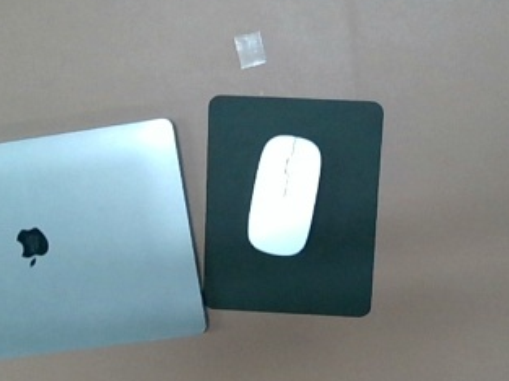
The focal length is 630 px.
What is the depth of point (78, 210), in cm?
59.9
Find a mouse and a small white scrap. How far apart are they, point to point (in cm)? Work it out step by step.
Mouse: at (283, 204), depth ~ 59.5 cm
Small white scrap: at (246, 44), depth ~ 58.4 cm
Gap across the image ~ 15.2 cm
Depth gap = 59.5 - 58.4 = 1.1 cm
Straight-line distance = sqrt(gap across the image**2 + depth gap**2) = sqrt(15.2**2 + 1.1**2) = 15.2 cm
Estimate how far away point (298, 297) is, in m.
0.611
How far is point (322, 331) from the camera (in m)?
0.617
